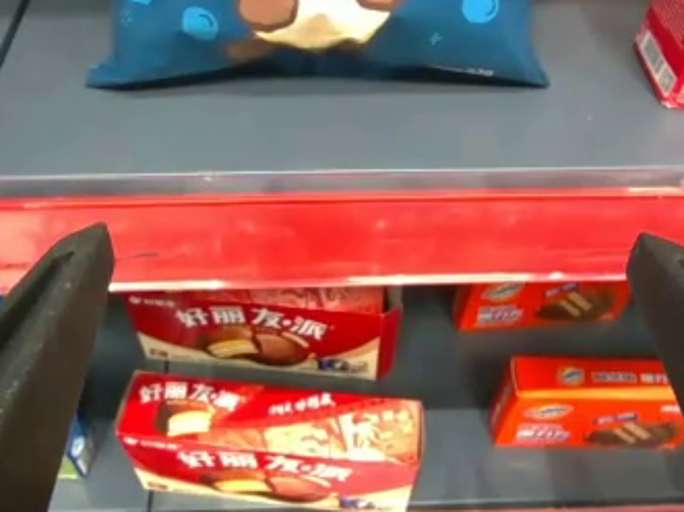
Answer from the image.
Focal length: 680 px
Of point x=87, y=176 and point x=583, y=9, the one in front from the camera's view is point x=87, y=176.
Judging by eye, point x=364, y=211 is 28 centimeters from the camera.
Along the camera's viewing axis, point x=370, y=182 is 28 centimeters out.
Of point x=156, y=65 and point x=651, y=444, the one sitting further away is point x=651, y=444.
The real-world distance between point x=583, y=9 and point x=156, y=65 is approximately 23 centimeters.
Taking depth into account, point x=651, y=444 and point x=319, y=106 are 51 centimeters apart.
Point x=319, y=106 lies at roughly 30 centimeters from the camera.
